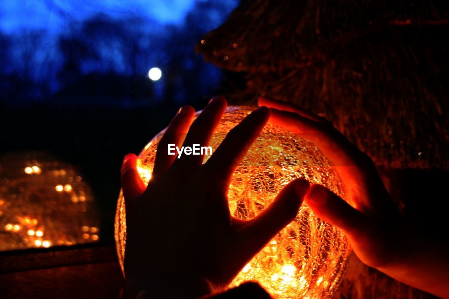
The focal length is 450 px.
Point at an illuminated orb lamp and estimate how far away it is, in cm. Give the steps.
Pixel: (253, 192)
Edge pixels: (161, 131), (339, 280)
Apparent span = √((339 − 161)² + (280 − 131)²) = 232 px
True span ≈ 19.5 cm
Depth = focal length × true span ÷ apparent span = 450 × 19.5 ÷ 232 = 37.8 cm
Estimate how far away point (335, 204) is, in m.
0.360
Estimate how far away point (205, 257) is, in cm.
32.1
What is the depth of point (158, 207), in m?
0.340
